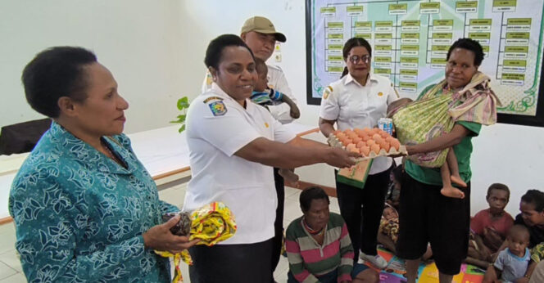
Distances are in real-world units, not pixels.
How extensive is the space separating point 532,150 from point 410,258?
1616 mm

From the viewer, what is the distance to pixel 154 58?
506 centimetres

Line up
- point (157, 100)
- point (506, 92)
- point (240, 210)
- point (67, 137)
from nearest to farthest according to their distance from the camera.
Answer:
point (67, 137) < point (240, 210) < point (506, 92) < point (157, 100)

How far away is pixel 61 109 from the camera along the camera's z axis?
100 cm

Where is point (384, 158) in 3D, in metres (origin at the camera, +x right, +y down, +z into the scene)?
(0.74, 0.11, 2.47)

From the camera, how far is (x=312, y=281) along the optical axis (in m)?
2.26

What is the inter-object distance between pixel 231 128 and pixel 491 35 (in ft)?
8.79

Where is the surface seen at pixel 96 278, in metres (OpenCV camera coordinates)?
(-0.46, 0.36, 0.99)

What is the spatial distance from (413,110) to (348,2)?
2.01 m

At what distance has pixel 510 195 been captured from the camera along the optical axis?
3.16 m

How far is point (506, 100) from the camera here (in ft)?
10.1

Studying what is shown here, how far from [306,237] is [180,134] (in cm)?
206

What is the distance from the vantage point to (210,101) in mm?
1351

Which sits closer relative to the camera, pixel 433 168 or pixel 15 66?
pixel 433 168

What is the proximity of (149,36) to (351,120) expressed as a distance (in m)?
3.49

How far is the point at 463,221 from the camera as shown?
81.0 inches

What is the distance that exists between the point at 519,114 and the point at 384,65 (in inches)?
47.2

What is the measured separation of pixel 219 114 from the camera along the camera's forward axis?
1.32m

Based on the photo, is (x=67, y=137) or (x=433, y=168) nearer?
(x=67, y=137)

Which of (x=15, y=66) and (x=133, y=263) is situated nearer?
(x=133, y=263)

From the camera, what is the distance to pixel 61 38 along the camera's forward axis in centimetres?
412

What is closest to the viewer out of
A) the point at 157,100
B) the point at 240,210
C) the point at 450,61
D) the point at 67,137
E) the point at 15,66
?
the point at 67,137

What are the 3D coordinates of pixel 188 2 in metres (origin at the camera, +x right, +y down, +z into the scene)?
(-1.10, -1.84, 5.00)
